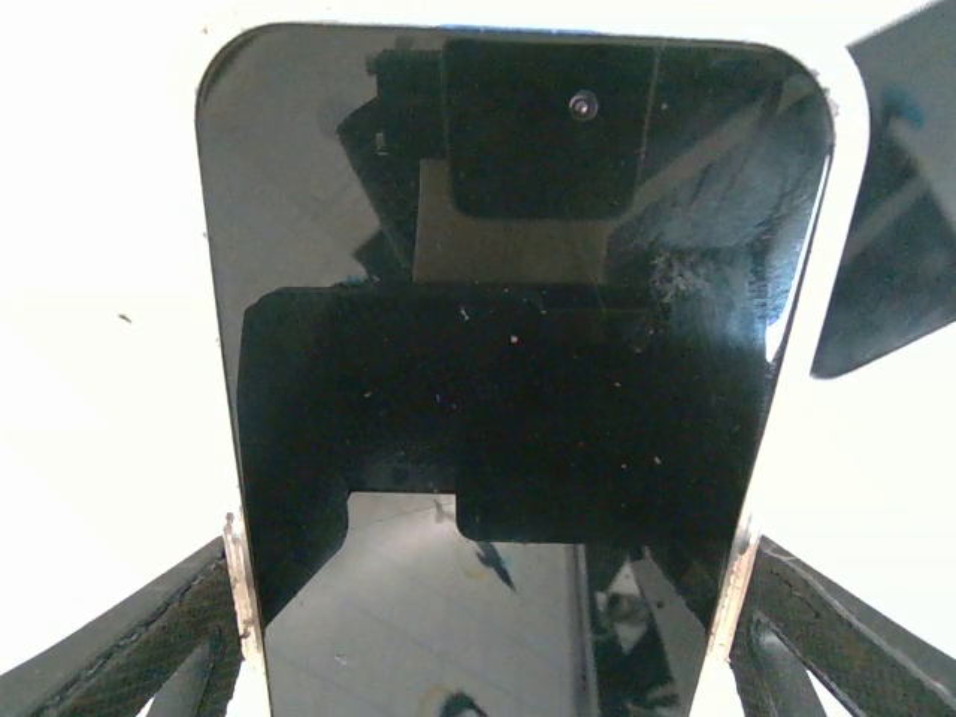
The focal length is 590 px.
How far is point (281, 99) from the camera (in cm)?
7.2
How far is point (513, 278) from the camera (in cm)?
7.7
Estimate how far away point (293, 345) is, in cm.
8.1
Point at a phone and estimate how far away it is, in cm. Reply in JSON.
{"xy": [510, 253], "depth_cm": 7.6}
